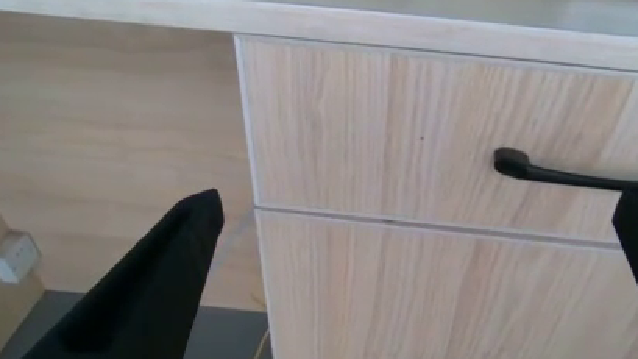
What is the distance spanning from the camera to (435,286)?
38.7 cm

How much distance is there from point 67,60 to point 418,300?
738 millimetres

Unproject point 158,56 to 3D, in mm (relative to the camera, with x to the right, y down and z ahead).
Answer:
(-243, -185, 859)

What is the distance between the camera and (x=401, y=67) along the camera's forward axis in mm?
282

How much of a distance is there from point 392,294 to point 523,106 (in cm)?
18.6

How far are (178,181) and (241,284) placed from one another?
28.5 cm

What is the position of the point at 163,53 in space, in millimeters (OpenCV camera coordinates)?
(-235, -189, 856)

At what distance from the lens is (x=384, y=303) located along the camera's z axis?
1.345ft

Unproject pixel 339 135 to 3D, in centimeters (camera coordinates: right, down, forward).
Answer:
(1.3, -2.5, 31.6)

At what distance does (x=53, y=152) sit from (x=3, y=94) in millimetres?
120

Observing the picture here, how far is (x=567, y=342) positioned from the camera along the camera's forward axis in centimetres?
40.3

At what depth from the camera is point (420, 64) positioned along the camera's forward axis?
27.9cm

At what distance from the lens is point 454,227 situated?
1.133 ft

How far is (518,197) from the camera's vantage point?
321mm

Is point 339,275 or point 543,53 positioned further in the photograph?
point 339,275

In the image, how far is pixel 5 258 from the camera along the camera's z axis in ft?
3.712

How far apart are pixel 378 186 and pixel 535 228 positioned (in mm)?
111

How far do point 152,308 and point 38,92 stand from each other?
971mm

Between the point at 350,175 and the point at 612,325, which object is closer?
the point at 350,175

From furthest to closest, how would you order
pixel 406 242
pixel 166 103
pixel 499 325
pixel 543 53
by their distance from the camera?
pixel 166 103, pixel 499 325, pixel 406 242, pixel 543 53

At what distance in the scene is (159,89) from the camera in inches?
35.20

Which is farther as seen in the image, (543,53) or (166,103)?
(166,103)

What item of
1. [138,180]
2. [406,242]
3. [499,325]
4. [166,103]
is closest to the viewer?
[406,242]
